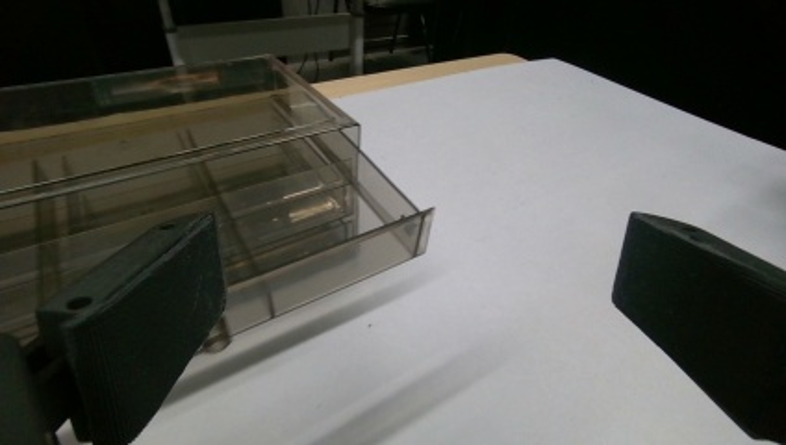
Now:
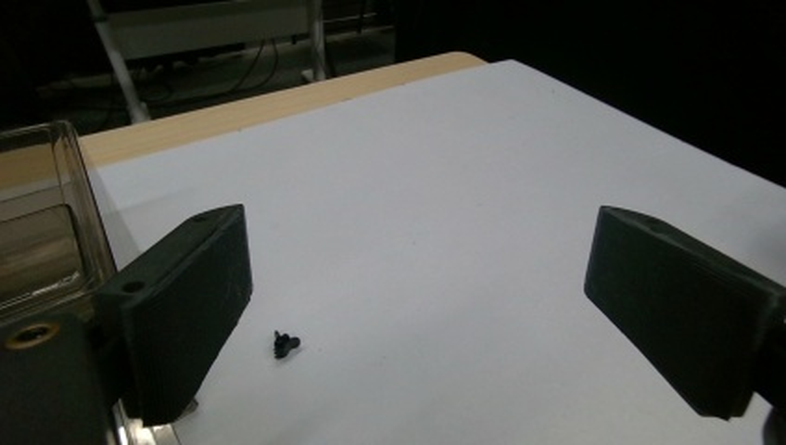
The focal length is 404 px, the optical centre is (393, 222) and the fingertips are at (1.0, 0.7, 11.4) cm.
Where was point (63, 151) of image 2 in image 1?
[279, 73]
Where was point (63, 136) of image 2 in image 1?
[276, 63]
